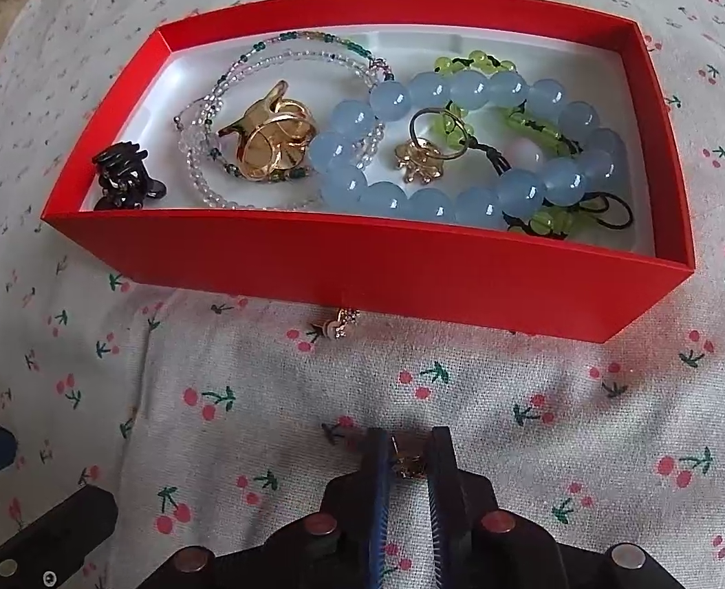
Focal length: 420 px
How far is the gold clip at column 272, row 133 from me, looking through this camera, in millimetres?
109 mm, roughly.
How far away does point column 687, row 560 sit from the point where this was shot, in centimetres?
Approximately 8.0 cm.
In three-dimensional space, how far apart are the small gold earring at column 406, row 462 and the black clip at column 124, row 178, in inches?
About 4.7 in, straight-line.
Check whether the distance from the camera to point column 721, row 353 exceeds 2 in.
yes
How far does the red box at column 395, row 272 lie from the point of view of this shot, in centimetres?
I'd say 10.0 cm.
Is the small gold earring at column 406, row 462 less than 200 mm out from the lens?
yes
